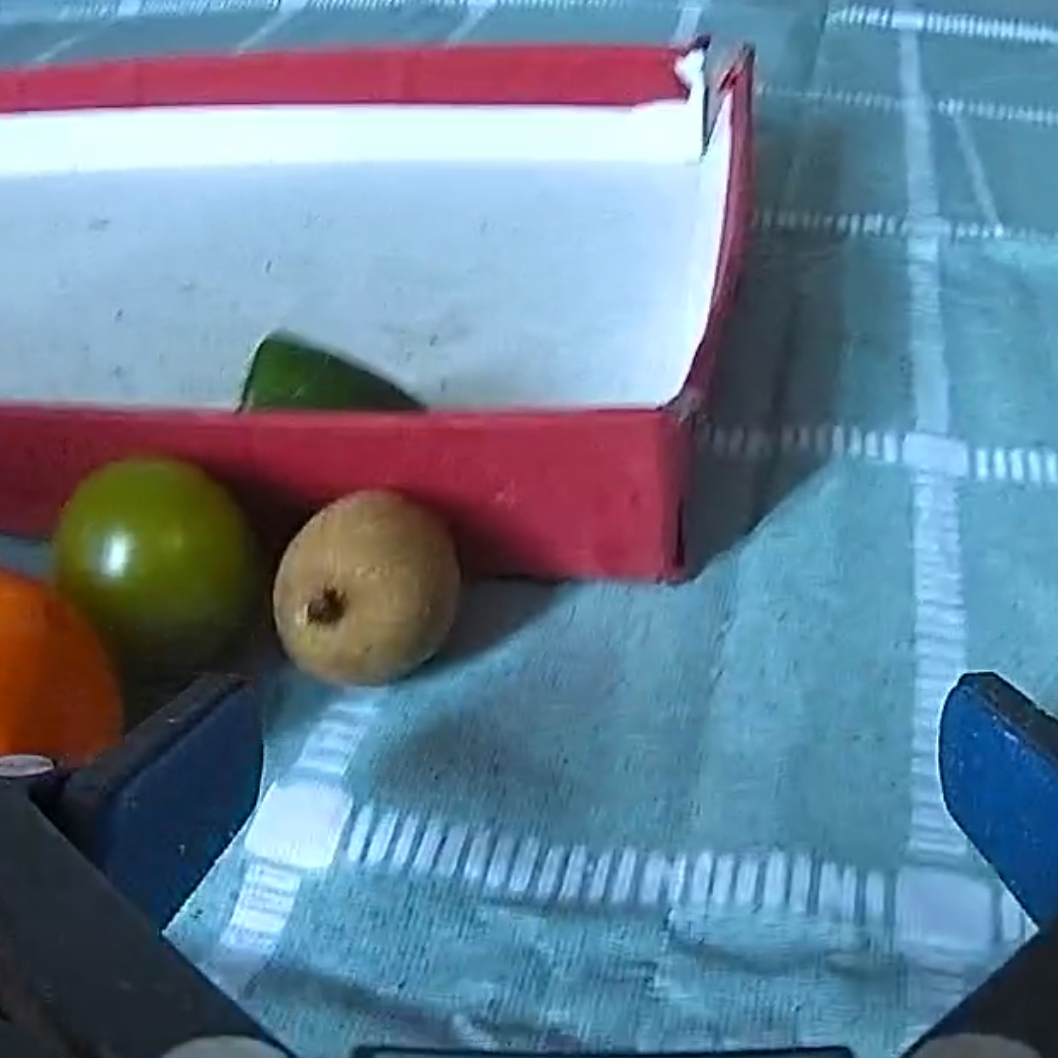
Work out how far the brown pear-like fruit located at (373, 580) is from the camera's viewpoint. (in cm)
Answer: 18.6 cm
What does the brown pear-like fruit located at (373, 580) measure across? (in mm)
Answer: 28 mm
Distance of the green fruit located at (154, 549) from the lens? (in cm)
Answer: 18.0 cm
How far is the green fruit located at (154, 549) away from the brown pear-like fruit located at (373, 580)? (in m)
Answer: 0.033 m
